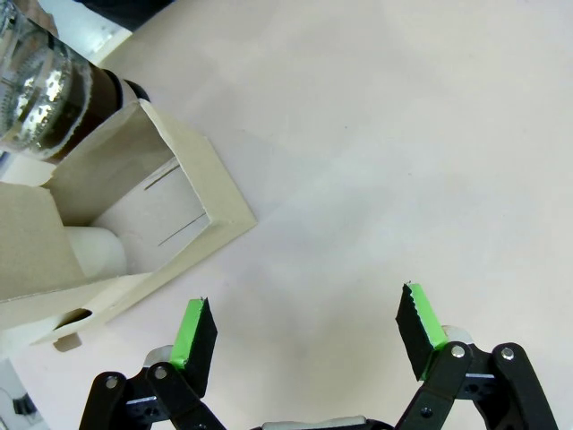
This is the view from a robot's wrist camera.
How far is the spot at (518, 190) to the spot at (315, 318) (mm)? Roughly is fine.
192 millimetres
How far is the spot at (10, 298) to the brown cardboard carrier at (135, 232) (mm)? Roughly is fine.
161 millimetres
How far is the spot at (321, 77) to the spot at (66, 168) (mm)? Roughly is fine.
200 millimetres
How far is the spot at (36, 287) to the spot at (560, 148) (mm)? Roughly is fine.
383 millimetres
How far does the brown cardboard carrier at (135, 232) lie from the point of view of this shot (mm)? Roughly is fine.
257 millimetres
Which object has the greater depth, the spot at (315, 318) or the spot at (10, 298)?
the spot at (315, 318)
